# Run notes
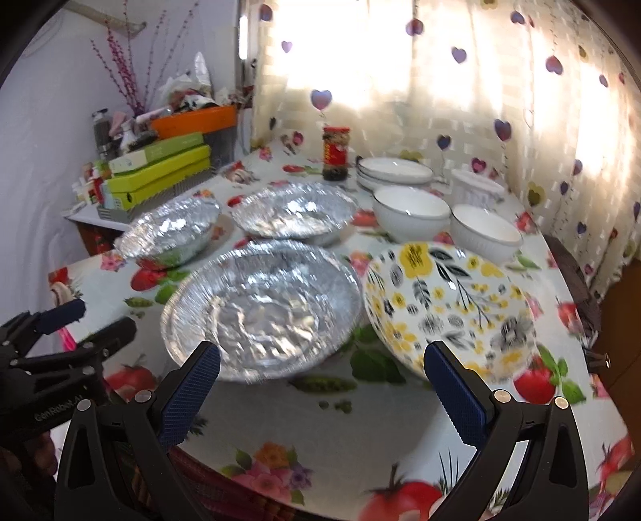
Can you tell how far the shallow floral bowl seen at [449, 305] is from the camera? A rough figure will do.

approx. 243mm

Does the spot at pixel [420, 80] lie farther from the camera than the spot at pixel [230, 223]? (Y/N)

Y

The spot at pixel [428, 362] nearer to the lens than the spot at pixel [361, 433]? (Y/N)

Y

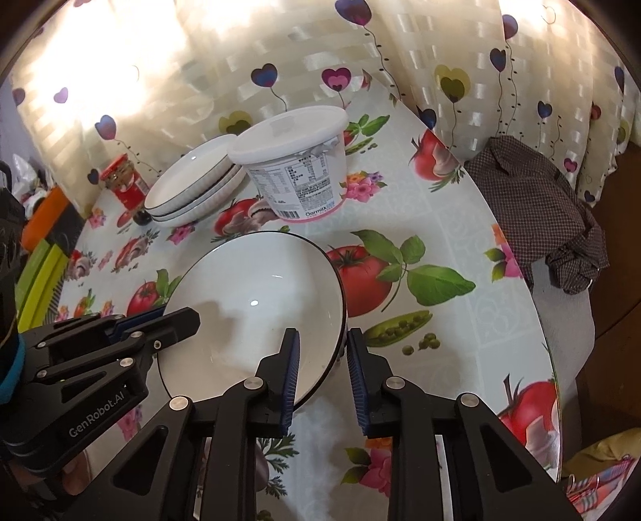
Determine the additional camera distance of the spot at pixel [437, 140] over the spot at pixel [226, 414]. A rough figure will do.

approx. 145mm

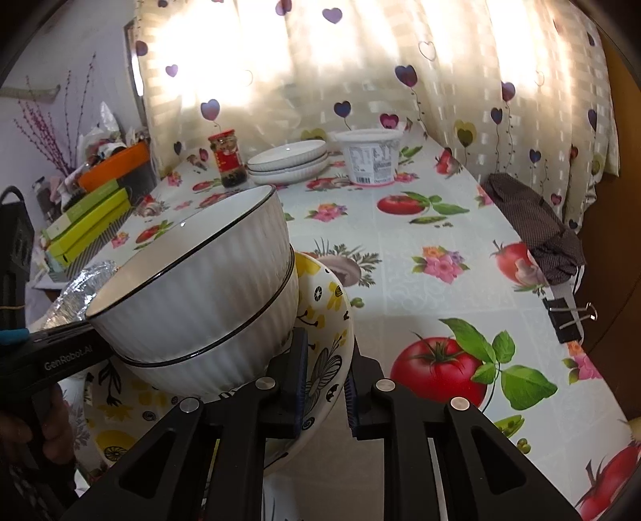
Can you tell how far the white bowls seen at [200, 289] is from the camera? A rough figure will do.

approx. 78mm

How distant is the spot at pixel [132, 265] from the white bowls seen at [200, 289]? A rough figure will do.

approx. 115mm

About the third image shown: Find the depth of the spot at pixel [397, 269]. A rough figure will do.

approx. 228mm

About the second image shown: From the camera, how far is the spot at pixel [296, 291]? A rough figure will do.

approx. 159mm

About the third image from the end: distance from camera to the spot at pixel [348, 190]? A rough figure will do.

approx. 524mm

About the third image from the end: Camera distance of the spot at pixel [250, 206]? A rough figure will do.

approx. 371mm

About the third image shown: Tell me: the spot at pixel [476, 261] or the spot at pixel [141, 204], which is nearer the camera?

the spot at pixel [476, 261]

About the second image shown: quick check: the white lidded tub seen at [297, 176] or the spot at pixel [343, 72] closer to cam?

the white lidded tub seen at [297, 176]

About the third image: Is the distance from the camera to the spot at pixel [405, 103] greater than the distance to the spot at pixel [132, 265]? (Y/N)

Y

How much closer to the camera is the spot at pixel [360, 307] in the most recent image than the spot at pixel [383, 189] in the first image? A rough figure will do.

163mm

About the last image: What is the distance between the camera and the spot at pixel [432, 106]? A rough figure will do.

approx. 442mm

